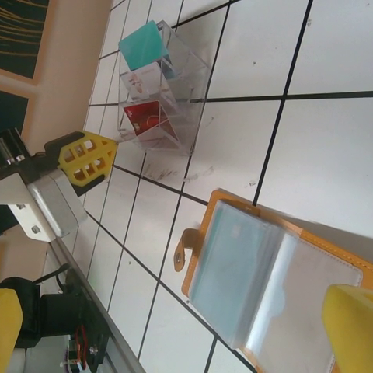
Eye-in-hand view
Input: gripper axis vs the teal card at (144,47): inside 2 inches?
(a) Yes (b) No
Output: b
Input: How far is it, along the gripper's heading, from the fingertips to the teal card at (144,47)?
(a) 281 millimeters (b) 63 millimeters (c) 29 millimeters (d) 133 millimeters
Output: a
